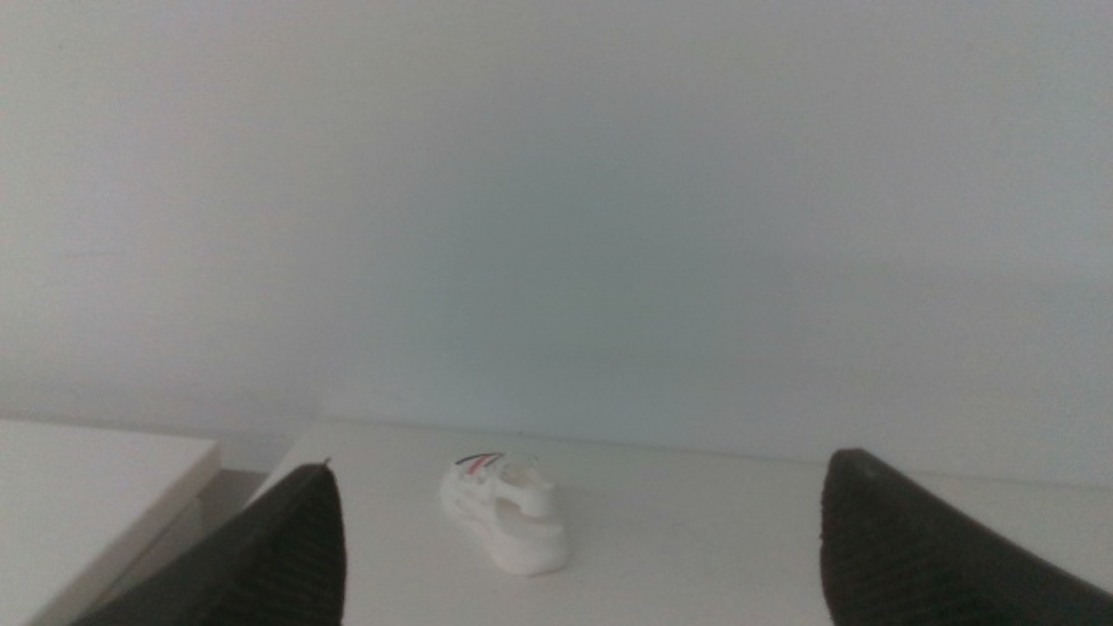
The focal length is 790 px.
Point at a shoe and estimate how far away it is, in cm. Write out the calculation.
Position in the image: (505, 515)
Edges: (461, 460), (564, 563)
Apparent size = sqrt((564 - 461)^2 + (563 - 460)^2) = 146 px
Real size: about 10.1 cm
Distance from the camera = focal length * real size / apparent size = 790 * 10.1 / 146 = 54.7 cm
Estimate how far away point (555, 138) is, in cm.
59.0
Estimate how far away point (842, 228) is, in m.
0.603
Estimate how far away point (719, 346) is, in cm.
63.7
